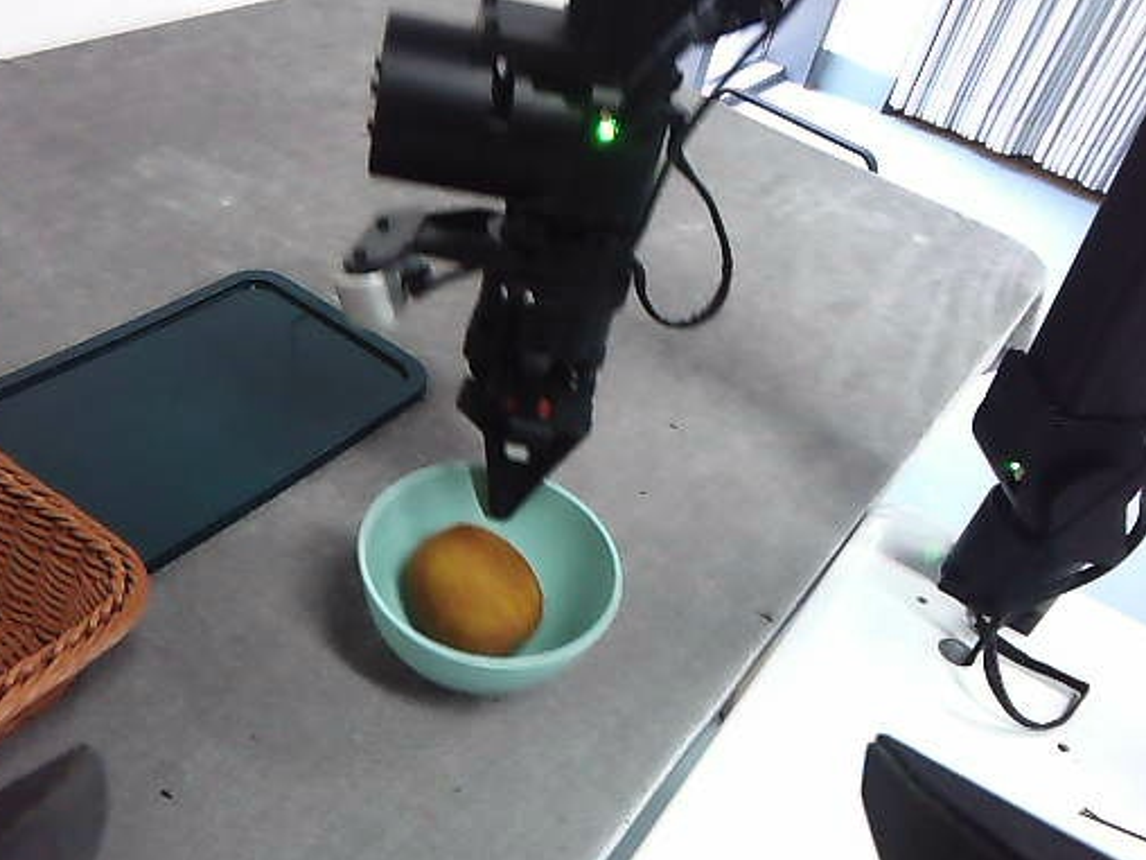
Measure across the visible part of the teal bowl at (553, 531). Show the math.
True size ≈ 12.0 cm
Edges: (358, 554), (614, 611)
Size in the image = sqrt((614 - 358)^2 + (611 - 554)^2) = 262 px
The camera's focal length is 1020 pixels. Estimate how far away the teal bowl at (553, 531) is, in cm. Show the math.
Distance from the camera = focal length * true size / size in the image = 1020 * 12.0 / 262 = 46.7 cm
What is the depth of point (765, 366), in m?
0.732
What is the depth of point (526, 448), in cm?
47.6
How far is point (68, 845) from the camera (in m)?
0.112
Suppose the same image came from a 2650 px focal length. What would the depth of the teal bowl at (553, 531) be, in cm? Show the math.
Distance from the camera = focal length * true size / size in the image = 2650 * 12.0 / 262 = 121.4 cm
